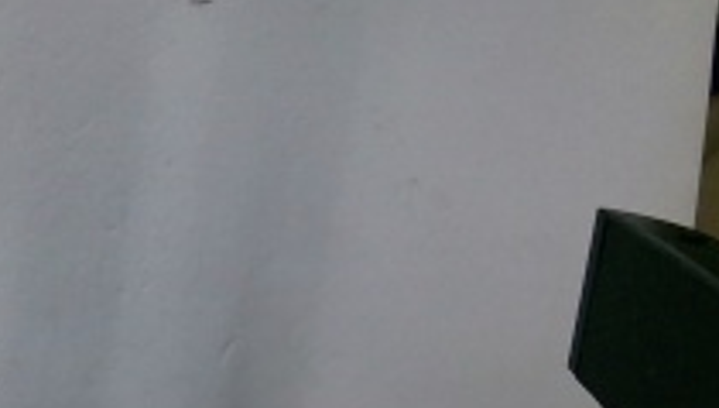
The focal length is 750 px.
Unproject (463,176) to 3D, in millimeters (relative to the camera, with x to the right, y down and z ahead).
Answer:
(32, -9, 252)

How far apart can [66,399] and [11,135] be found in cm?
9.0

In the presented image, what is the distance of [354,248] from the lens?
24.7 centimetres

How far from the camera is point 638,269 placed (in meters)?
0.101

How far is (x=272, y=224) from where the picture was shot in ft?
0.797

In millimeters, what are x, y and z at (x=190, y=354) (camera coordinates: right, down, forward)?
(-56, 50, 240)

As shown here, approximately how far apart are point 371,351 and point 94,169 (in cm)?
10.9

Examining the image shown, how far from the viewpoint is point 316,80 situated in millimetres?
244

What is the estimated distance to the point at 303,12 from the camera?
0.243 metres

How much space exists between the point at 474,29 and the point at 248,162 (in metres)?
0.084

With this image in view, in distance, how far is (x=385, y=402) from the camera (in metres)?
0.250

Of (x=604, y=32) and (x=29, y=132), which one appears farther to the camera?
(x=604, y=32)

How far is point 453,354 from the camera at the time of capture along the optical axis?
25.3 cm

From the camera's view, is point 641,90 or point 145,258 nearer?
point 145,258

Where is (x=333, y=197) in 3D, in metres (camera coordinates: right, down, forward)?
(-0.009, -0.002, 0.246)

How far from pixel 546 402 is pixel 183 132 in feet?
0.487

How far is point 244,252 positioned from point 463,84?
89 mm

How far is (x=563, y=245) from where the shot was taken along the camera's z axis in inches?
10.11

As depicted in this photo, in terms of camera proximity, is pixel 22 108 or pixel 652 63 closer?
pixel 22 108

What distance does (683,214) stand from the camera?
0.860 feet
